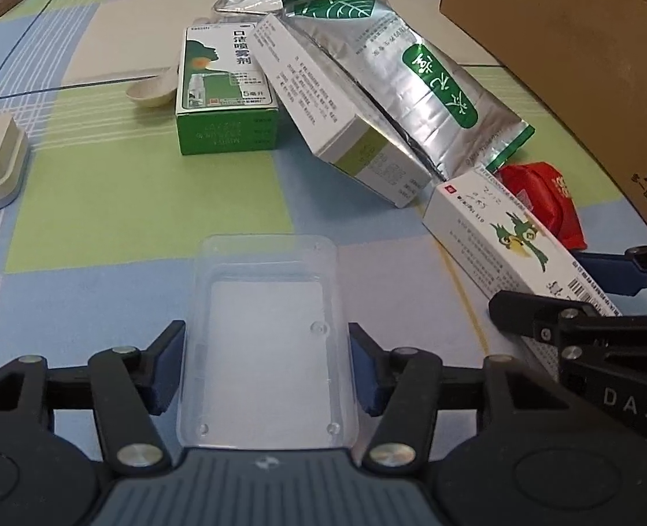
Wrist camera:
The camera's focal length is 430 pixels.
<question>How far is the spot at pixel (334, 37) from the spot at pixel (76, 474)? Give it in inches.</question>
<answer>11.1 inches</answer>
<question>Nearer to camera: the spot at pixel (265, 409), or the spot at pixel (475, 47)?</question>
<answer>The spot at pixel (265, 409)</answer>
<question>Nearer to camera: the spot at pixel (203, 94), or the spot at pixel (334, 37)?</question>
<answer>The spot at pixel (203, 94)</answer>
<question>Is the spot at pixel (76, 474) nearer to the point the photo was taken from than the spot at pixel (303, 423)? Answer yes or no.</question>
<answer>Yes</answer>
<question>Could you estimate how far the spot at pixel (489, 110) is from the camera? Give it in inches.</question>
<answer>9.5 inches</answer>
